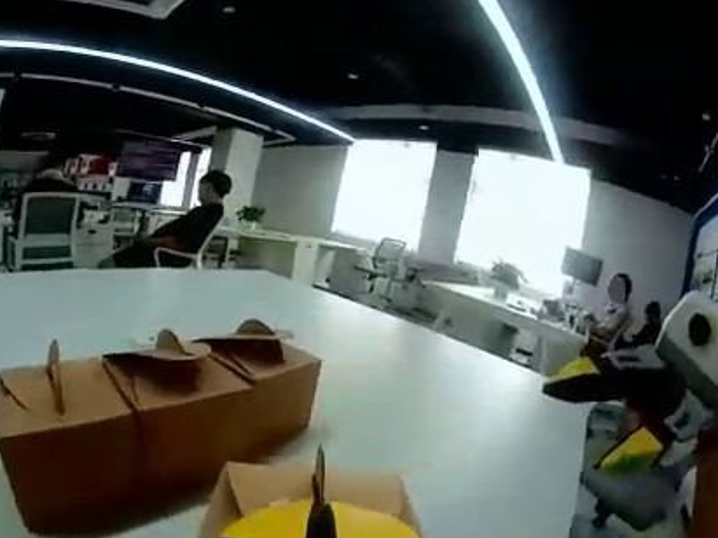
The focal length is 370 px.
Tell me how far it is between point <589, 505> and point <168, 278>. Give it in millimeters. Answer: My estimate is 1983 millimeters.
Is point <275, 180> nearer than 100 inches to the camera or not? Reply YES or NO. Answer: NO
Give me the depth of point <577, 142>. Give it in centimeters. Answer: The depth is 362.1 centimeters.
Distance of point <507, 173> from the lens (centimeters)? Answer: 439.5 centimeters.
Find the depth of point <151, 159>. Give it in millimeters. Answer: Roughly 2863 millimeters.
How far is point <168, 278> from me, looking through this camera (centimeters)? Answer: 91.2 centimeters from the camera.
